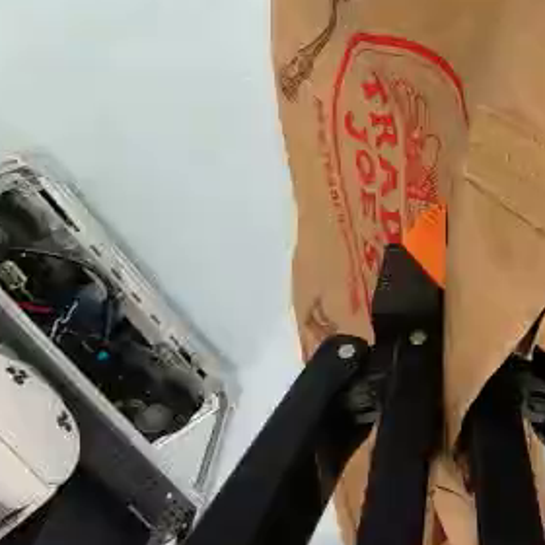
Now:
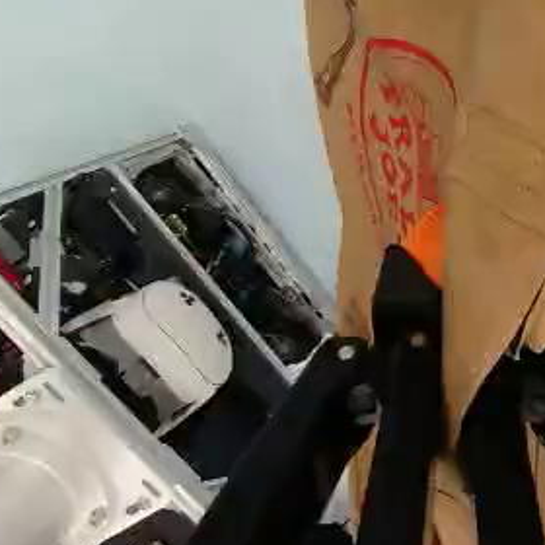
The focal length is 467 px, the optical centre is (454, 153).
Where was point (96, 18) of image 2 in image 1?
out of view
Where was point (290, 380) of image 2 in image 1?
[160, 462]
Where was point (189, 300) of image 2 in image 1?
[20, 376]
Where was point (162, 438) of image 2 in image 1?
out of view
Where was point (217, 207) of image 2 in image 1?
[69, 250]
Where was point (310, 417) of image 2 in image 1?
on the gripper
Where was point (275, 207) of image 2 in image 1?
[149, 247]
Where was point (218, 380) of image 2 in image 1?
[59, 476]
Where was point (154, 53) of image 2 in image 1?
out of view
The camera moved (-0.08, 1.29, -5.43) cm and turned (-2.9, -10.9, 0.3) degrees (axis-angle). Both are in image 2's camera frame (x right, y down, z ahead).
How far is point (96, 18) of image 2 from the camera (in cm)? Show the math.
Same point in image 1: out of view, so can't triangulate
Depth by eye ≈ 90.2 cm
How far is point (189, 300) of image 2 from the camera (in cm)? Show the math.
Same point in image 1: (20, 376)
Lens distortion: too large to triangulate
Depth by eye ≈ 62.5 cm
